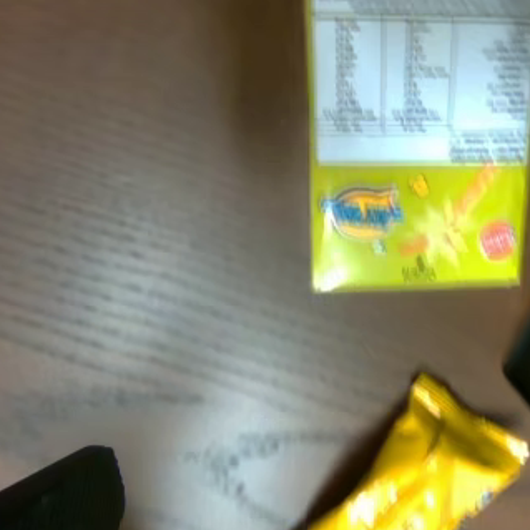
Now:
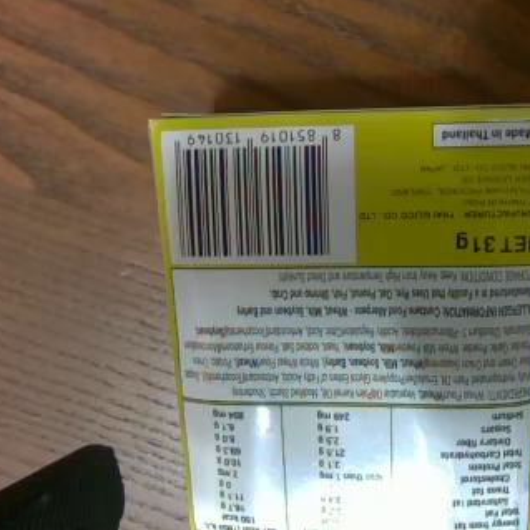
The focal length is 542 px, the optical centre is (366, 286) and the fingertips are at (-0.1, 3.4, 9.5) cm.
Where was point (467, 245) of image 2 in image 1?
out of view
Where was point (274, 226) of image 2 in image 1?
out of view
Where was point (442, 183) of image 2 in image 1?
out of view
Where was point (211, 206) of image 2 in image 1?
out of view
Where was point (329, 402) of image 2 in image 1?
[417, 19]
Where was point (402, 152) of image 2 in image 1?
out of view
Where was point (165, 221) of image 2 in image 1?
out of view
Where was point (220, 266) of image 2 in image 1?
out of view
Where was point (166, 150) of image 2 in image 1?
out of view
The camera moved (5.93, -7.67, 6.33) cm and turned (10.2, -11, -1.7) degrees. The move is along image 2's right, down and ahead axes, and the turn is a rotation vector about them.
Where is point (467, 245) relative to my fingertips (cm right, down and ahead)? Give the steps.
Match in image 1: out of view, so can't triangulate
Depth by eye ≈ 10.5 cm
Right of the camera = (x - centre x) * depth / focal length = (467 - 366) * 10.5 / 542 = 2.0 cm
Down from the camera = (y - centre y) * depth / focal length = (245 - 286) * 10.5 / 542 = -0.8 cm
Offset = (right, down, depth) - fingertips = (2.0, -0.8, 10.5) - (-0.1, 3.4, 9.5) = (2.1, -4.2, 1.0) cm
Between the fingers? no
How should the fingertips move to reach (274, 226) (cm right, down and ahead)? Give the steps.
Match in image 1: out of view, so can't triangulate
Depth by eye ≈ 10.6 cm
Right of the camera = (x - centre x) * depth / focal length = (274 - 366) * 10.6 / 542 = -1.8 cm
Down from the camera = (y - centre y) * depth / focal length = (226 - 286) * 10.6 / 542 = -1.2 cm
Offset = (right, down, depth) - fingertips = (-1.8, -1.2, 10.6) - (-0.1, 3.4, 9.5) = (-1.7, -4.6, 1.1) cm
Between the fingers? no
